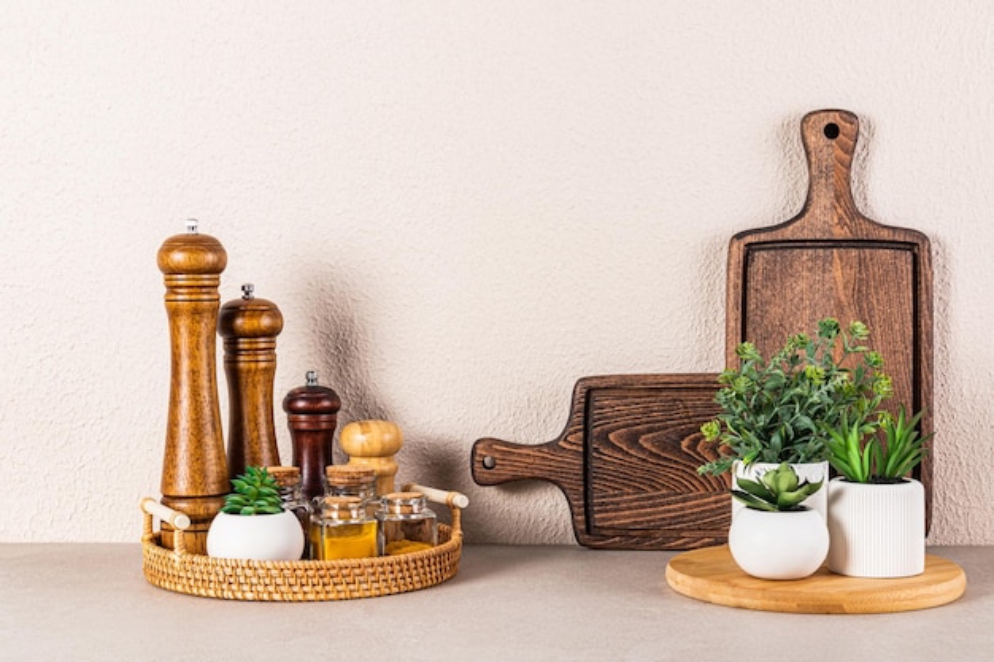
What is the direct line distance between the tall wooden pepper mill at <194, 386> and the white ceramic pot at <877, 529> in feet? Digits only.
2
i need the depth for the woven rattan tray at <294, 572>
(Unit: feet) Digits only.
6
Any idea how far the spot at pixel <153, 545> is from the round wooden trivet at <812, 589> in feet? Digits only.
2
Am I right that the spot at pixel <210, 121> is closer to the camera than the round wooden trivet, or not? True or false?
False
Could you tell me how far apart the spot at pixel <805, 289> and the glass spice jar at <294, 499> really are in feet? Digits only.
2
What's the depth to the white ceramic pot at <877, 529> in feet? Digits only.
6
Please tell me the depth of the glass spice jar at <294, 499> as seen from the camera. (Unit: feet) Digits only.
6
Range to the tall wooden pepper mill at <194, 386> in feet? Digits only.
6
